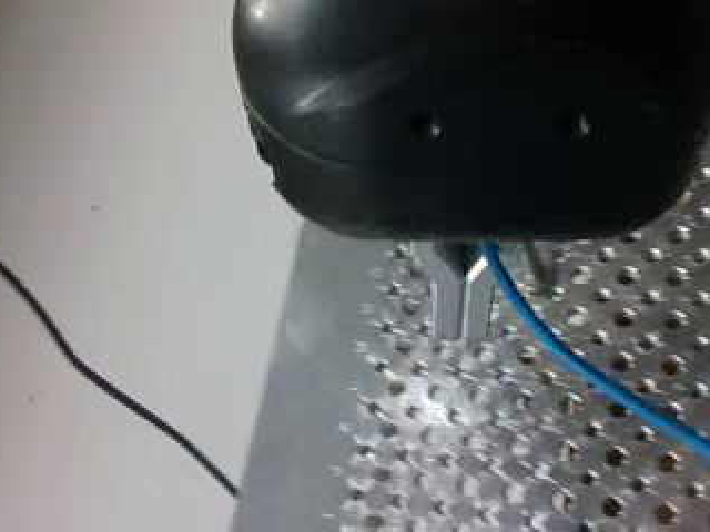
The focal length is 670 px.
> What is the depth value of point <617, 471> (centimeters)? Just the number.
25.7
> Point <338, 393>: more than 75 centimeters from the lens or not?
no
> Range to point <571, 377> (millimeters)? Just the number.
277
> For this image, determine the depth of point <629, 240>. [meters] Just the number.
0.294
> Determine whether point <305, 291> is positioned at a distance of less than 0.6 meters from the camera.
yes
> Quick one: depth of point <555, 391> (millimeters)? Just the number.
277
